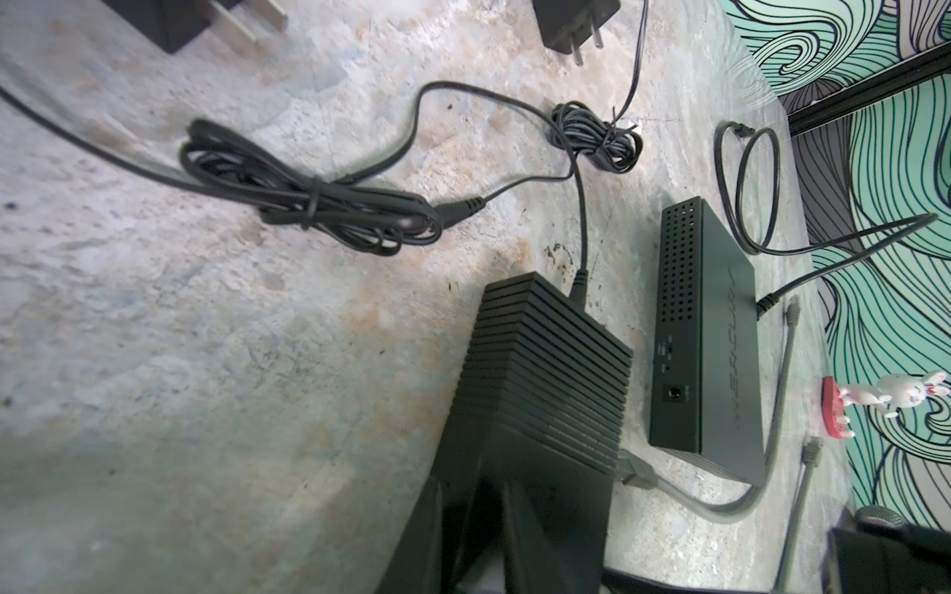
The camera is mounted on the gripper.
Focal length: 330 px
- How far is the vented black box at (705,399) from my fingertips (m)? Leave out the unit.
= 0.16
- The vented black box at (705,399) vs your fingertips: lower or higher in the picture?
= higher
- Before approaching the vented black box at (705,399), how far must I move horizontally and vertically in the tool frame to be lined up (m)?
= 0.13 right, then 0.04 down
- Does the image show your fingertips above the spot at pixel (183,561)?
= yes
